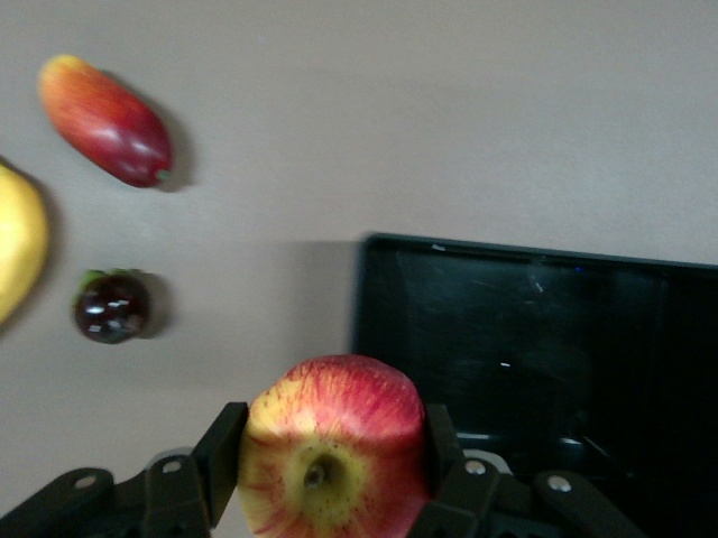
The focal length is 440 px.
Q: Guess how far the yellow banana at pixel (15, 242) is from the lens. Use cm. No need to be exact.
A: 36 cm
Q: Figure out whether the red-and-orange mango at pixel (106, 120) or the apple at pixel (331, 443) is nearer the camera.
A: the apple
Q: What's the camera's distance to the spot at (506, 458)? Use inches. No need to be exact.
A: 17 in
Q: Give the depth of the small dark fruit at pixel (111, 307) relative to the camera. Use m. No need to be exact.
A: 0.35 m
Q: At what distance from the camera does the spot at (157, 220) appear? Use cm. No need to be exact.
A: 39 cm
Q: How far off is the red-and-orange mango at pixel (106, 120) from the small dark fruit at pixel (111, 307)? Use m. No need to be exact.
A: 0.15 m
